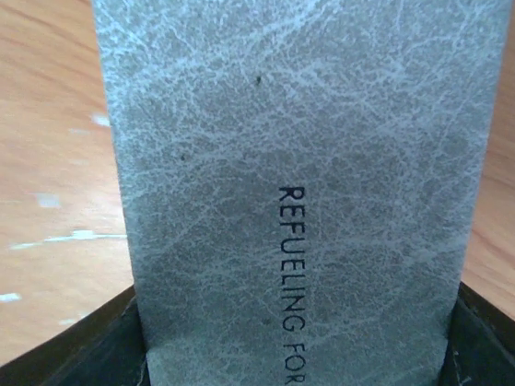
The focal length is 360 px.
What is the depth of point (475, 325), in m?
0.065
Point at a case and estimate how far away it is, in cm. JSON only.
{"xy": [295, 82], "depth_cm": 5.6}
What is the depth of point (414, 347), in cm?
7.4
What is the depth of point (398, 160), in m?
0.061
